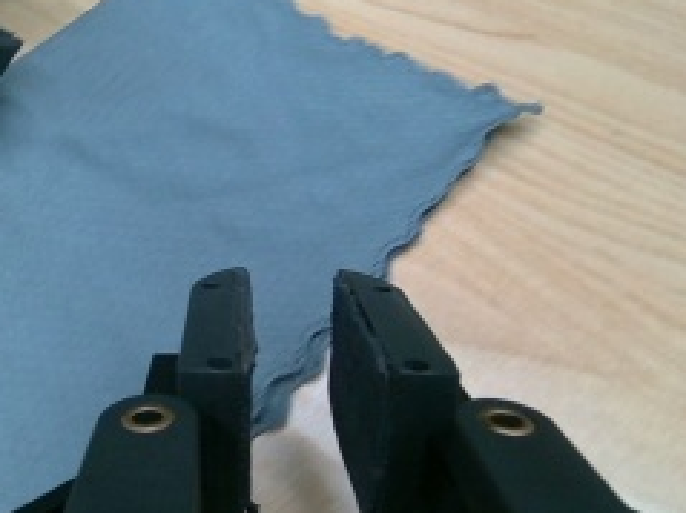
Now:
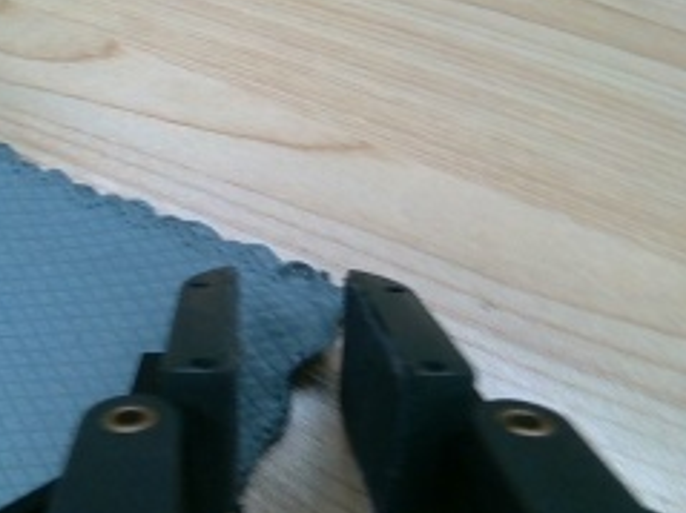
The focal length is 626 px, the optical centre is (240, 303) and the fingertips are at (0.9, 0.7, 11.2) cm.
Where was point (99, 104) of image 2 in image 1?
out of view
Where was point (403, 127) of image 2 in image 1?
[561, 29]
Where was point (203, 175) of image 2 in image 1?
[415, 41]
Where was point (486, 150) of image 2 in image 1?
[621, 49]
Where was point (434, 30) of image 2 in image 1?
out of view
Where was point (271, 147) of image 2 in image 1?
[463, 31]
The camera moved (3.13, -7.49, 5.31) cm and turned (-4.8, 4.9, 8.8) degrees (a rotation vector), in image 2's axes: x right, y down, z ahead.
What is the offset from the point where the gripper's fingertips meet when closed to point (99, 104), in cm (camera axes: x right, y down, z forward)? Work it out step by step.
Same point in image 1: out of view, so can't triangulate
Depth by eye: about 14.2 cm
Right of the camera = (x - centre x) * depth / focal length = (99 - 240) * 14.2 / 626 = -3.2 cm
Down from the camera = (y - centre y) * depth / focal length = (104 - 303) * 14.2 / 626 = -4.5 cm
Offset = (right, down, depth) - fingertips = (-3.2, -4.5, 14.2) - (0.9, 0.7, 11.2) = (-4.1, -5.2, 3.0) cm
Between the fingers? no
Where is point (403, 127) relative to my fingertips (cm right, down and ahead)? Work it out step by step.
Same point in image 1: (561, 29)
Lens distortion: small
With the camera's turn undone = (561, 29) rotated by (4.8, -4.9, -8.8) degrees = (459, -67)
Shift in y = -67 - 127 = -194 px
Pixels from centre = -67 - 303 = -370 px
Depth = (focal length * move down - pixels from centre * move ahead) / shift = (626 * (-7.49) - (-370) * 5.31) / (-194) = (-4688.74 - (-1964.7)) / (-194) = -2724.04 / (-194) = 14.0 cm
Right of the camera = (x - centre x) * depth / focal length = (403 - 240) * 14.0 / 626 = 3.6 cm
Down from the camera = (y - centre y) * depth / focal length = (127 - 303) * 14.0 / 626 = -3.9 cm
Offset = (right, down, depth) - fingertips = (3.6, -3.9, 14.0) - (0.9, 0.7, 11.2) = (2.7, -4.6, 2.8) cm
Between the fingers? no
